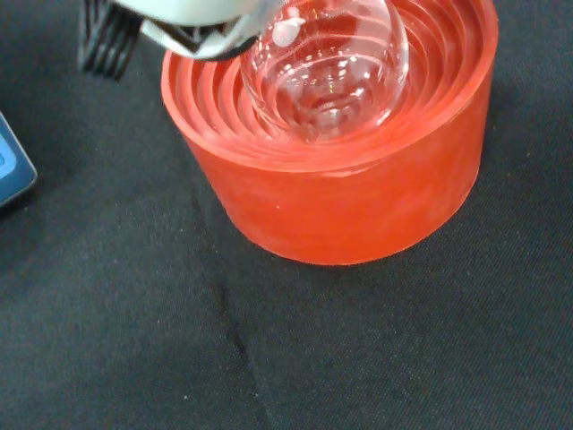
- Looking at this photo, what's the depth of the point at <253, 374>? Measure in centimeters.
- 15.8 cm
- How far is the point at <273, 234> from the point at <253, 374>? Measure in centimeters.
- 4.1 cm
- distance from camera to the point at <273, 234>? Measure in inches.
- 6.4 in
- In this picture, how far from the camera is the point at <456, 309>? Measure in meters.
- 0.156 m
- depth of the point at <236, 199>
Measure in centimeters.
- 15.6 cm
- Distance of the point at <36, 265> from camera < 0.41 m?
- yep
